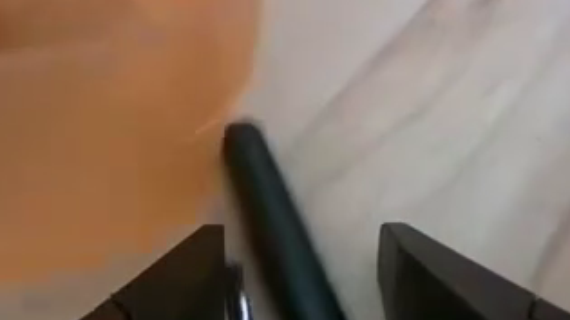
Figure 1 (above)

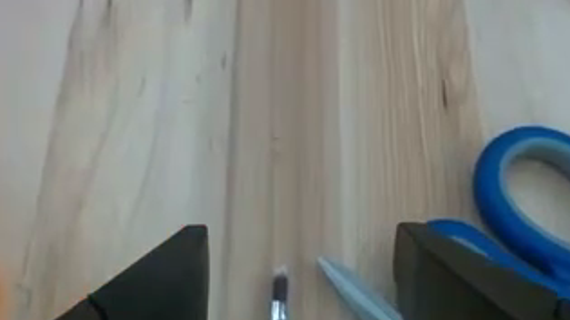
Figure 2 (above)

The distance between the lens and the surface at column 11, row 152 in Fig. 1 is 4.7 inches.
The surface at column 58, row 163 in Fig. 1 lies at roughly 4.7 inches from the camera.
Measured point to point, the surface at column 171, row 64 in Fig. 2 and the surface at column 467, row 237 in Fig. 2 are 4.0 inches apart.
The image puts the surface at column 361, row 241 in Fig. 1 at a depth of 4.6 inches.
